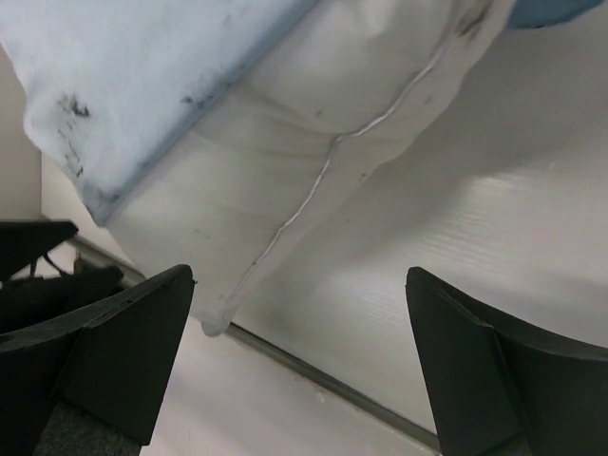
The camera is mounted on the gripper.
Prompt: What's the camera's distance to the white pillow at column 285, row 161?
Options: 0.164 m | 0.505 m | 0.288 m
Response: 0.164 m

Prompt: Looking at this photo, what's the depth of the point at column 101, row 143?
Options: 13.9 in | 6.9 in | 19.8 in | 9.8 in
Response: 6.9 in

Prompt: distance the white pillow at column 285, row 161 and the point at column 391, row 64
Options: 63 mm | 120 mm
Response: 63 mm

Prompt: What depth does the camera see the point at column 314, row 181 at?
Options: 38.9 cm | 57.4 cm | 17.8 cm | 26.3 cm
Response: 17.8 cm

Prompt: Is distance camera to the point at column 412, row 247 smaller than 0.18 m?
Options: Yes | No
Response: No

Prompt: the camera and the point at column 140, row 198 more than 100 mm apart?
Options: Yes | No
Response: Yes

